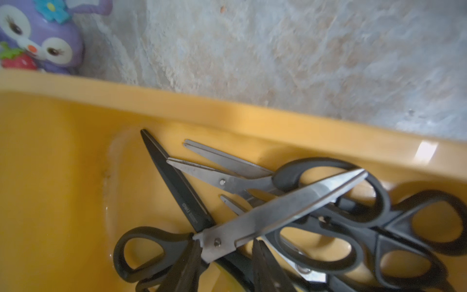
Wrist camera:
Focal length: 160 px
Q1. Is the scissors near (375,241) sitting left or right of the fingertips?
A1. Right

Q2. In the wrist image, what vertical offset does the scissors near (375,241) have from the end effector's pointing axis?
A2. Up 0.5 inches

